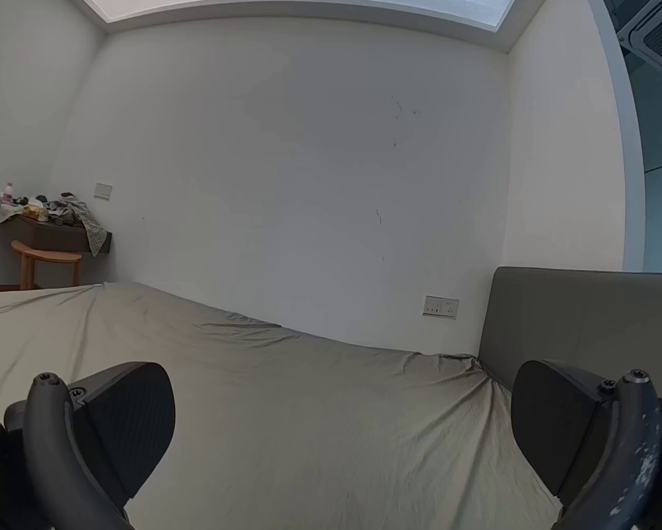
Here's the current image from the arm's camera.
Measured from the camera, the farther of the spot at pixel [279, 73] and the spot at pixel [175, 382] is the spot at pixel [279, 73].
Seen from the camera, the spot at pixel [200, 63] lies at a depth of 1.53 metres.
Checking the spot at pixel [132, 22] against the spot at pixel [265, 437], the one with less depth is the spot at pixel [265, 437].
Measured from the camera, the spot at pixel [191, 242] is 1.57 metres away.
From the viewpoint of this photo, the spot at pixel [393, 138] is 1.45 metres away.
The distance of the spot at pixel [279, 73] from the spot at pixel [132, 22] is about 1.52 metres.
